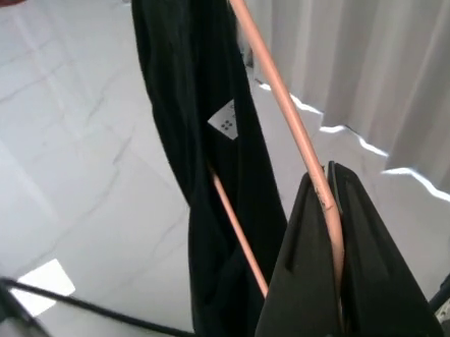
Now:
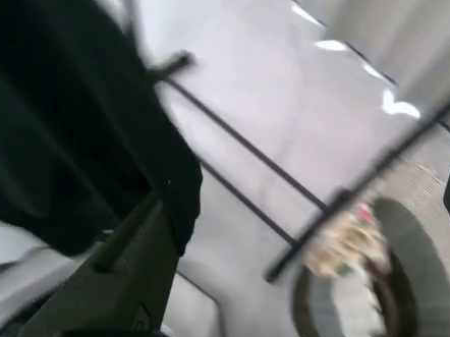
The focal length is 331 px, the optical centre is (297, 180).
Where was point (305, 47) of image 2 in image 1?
[374, 174]
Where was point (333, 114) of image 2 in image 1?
[404, 233]
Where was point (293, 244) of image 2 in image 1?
out of view
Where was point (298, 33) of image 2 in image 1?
[367, 162]
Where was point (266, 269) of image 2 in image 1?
out of view
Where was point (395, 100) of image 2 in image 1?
out of view
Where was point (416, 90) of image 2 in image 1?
out of view
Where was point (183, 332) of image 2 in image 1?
out of view
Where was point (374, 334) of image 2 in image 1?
out of view
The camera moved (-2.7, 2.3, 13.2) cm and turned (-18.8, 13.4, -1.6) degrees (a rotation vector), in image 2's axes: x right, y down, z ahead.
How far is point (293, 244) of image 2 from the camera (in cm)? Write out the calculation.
Same point in image 1: out of view, so can't triangulate
Estimated depth ~ 102.2 cm
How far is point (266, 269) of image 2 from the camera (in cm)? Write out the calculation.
Same point in image 1: out of view, so can't triangulate
Estimated depth ~ 98.5 cm
